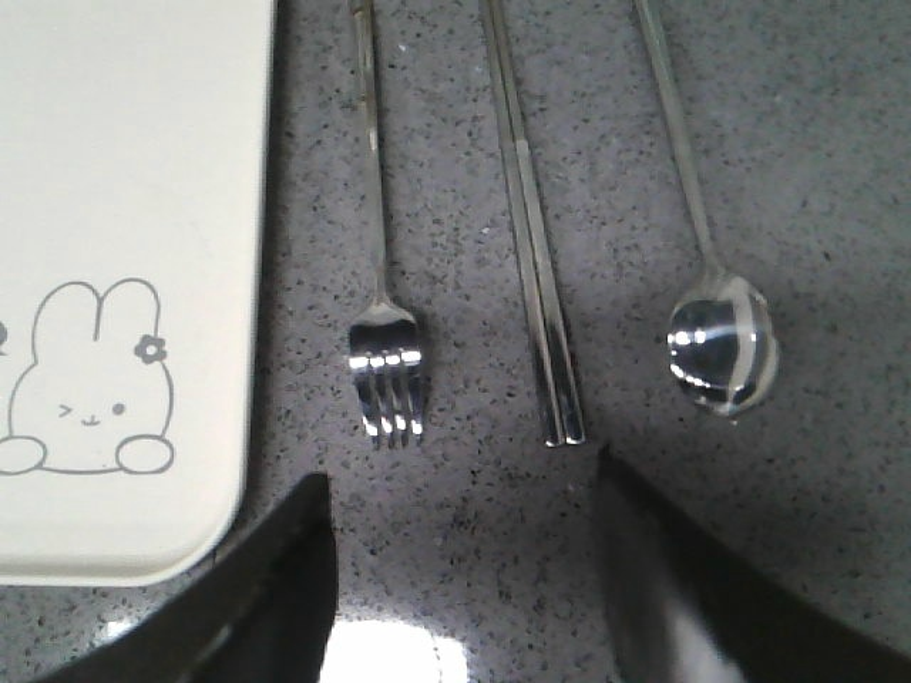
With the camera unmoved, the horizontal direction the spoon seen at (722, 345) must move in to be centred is left.
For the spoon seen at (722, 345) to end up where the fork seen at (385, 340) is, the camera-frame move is 116 mm left, 2 mm up and 5 mm back.
